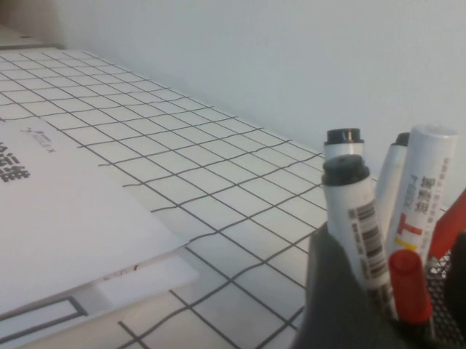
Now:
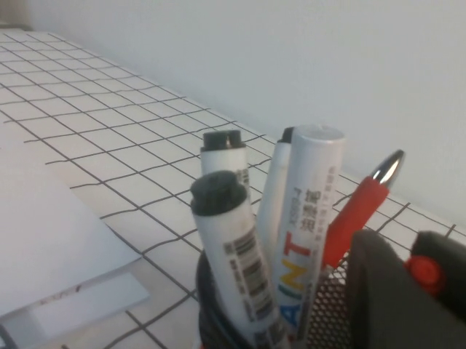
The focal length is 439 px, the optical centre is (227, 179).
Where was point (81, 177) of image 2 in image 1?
[124, 179]
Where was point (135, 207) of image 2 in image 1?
[174, 205]
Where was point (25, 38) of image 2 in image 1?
[61, 56]
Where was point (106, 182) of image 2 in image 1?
[147, 183]
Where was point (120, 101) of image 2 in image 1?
[153, 111]
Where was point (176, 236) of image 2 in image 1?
[214, 230]
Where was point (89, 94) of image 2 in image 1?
[124, 106]
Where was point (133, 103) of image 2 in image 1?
[165, 113]
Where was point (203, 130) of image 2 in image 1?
[232, 136]
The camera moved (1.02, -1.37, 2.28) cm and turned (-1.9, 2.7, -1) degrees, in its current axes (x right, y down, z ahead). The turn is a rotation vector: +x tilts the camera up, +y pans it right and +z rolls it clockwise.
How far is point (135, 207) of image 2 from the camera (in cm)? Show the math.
Match in image 1: (174, 205)
Lens distortion: small
Without the rotation = (174, 205) rotated by (1.9, -2.7, 1) degrees = (153, 189)
Parallax in x = 153 - 135 = 18 px
Pixels from centre = 153 - 227 = -74 px
Depth = (focal length * move right - pixels from centre * move ahead) / parallax = (439 * 1.02 - (-74) * 2.28) / 18 = (447.78 - (-168.72)) / 18 = 616.5 / 18 = 34.2 cm
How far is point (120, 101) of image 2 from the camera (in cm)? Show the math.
Match in image 1: (153, 111)
Lens distortion: small
Without the rotation = (153, 111) rotated by (1.9, -2.7, 1) degrees = (132, 94)
Parallax in x = 132 - 120 = 12 px
Pixels from centre = 132 - 227 = -95 px
Depth = (focal length * move right - pixels from centre * move ahead) / parallax = (439 * 1.02 - (-95) * 2.28) / 12 = (447.78 - (-216.6)) / 12 = 664.38 / 12 = 55.4 cm
